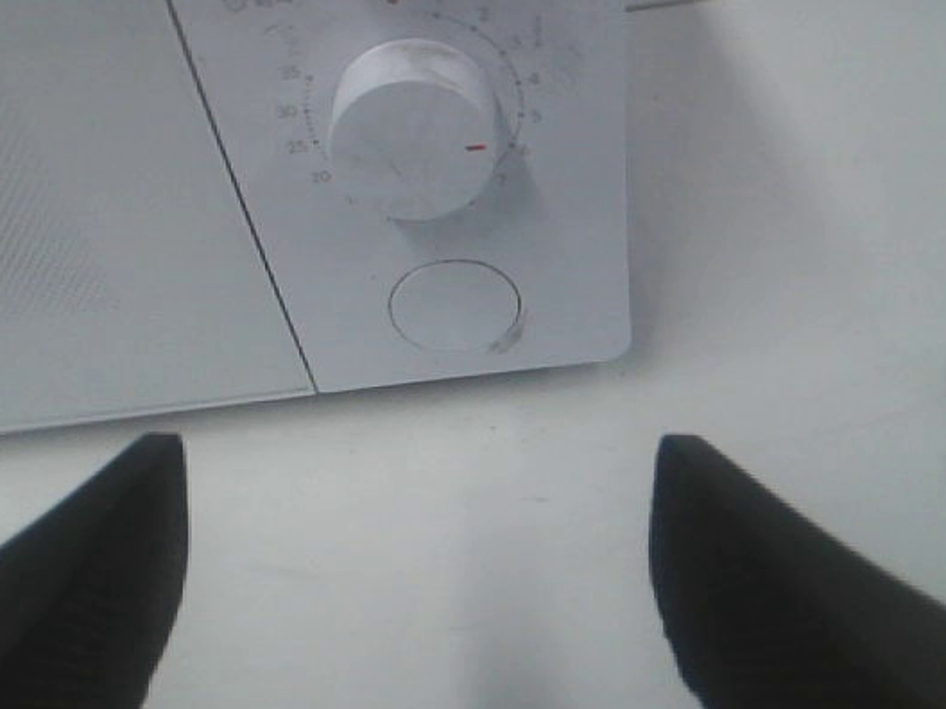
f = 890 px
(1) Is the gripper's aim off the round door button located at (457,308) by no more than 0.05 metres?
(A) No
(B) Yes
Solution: B
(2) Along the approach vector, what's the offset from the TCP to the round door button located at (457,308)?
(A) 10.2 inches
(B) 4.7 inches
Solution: B
